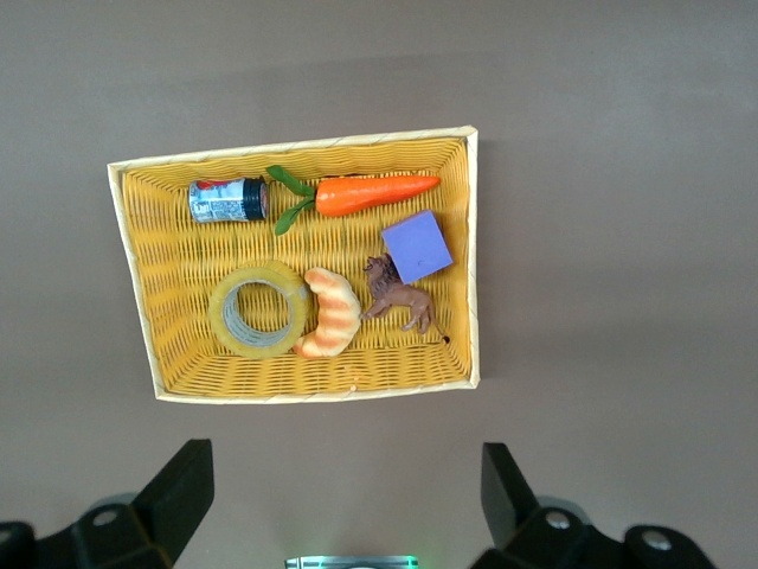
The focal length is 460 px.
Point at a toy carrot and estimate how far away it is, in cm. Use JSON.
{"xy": [340, 196], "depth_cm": 51.4}
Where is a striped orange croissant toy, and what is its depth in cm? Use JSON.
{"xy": [338, 326], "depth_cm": 54.6}
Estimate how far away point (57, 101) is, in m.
0.53
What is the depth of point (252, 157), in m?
0.48
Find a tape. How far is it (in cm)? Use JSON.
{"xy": [249, 343], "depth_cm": 54.7}
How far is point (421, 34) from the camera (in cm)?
51.0
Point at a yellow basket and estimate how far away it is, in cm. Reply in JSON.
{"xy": [180, 257], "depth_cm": 56.7}
